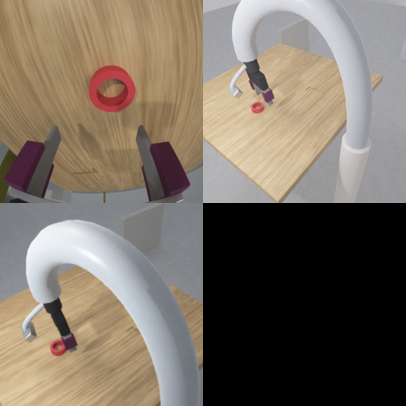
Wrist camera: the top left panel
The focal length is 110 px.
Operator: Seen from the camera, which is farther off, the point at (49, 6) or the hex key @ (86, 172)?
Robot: The hex key @ (86, 172).
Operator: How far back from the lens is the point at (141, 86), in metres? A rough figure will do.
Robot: 0.13 m.
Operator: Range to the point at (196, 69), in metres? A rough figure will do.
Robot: 0.11 m.
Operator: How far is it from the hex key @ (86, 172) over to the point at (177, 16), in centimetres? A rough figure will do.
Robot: 36 cm.
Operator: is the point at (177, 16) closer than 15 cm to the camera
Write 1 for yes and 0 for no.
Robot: 1
